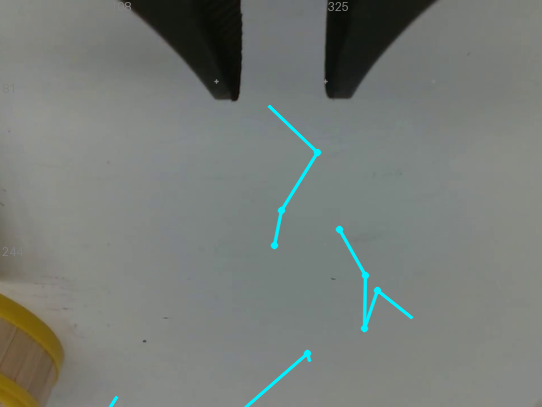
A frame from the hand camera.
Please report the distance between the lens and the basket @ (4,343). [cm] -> 42.2 centimetres
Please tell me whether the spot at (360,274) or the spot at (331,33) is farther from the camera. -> The spot at (360,274)
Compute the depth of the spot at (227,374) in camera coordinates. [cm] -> 51.1 centimetres
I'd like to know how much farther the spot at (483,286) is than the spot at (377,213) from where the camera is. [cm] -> 4.9 centimetres
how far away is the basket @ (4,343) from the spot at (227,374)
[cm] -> 19.9 centimetres
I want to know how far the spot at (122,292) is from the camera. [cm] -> 41.5 centimetres
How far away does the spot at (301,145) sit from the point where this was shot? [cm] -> 28.5 centimetres
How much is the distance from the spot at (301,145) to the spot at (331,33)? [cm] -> 18.2 centimetres
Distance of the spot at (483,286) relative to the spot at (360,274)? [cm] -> 9.1 centimetres
